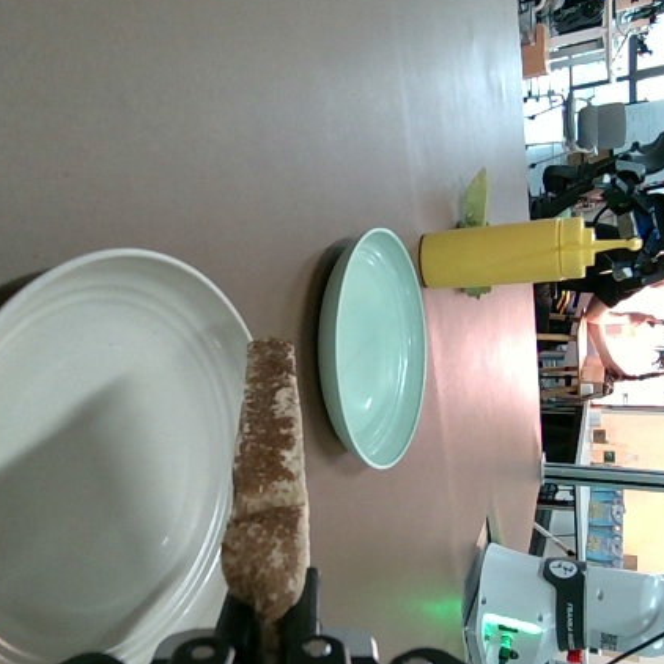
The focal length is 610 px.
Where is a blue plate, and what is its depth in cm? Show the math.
Pixel: (370, 350)
Endpoints: (372, 230), (372, 466)
Size in pixels = 466 - 230 = 236 px
Real size ≈ 19.7 cm
Depth = focal length · real size / size in pixels = 610 · 19.7 / 236 = 50.9 cm
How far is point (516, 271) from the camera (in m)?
0.631
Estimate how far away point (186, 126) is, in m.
0.333
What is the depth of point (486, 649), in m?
0.882
